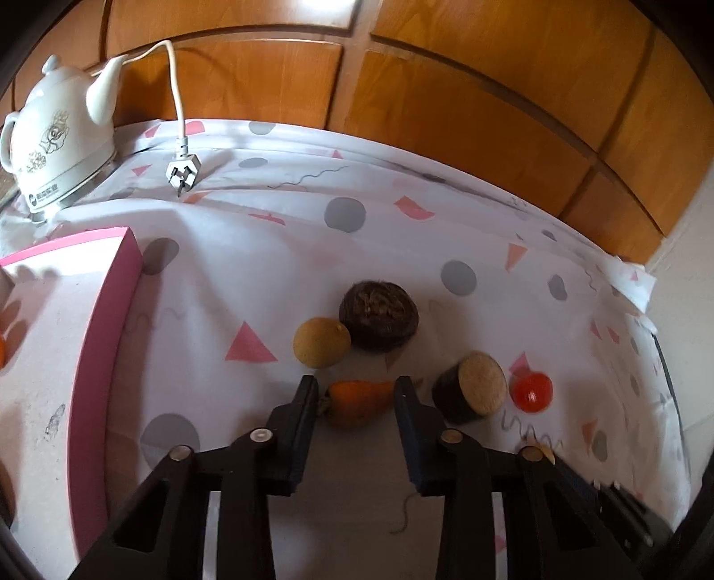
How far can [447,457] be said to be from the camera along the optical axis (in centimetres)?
7.0

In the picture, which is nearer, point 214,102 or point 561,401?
point 561,401

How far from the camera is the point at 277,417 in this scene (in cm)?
8.9

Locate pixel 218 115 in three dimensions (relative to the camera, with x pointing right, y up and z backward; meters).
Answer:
(-0.172, 0.247, -0.250)

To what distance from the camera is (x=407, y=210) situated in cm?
20.2

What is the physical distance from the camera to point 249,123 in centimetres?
23.4

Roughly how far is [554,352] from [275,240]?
23.7cm

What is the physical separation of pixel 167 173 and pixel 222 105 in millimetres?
144

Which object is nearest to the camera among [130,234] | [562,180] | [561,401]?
[130,234]

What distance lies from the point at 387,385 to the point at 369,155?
264mm

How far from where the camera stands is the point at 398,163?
0.29 m

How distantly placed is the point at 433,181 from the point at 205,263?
27.1 cm

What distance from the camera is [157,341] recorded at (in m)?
0.11

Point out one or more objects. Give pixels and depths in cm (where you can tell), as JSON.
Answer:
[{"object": "carrot", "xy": [359, 399], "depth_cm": 11.0}, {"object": "pink tray", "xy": [103, 339]}]

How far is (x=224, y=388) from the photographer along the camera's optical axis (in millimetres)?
112

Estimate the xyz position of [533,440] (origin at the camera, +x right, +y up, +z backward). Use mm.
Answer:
(117, -85, -137)

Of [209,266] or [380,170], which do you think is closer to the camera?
[209,266]

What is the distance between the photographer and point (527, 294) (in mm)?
216
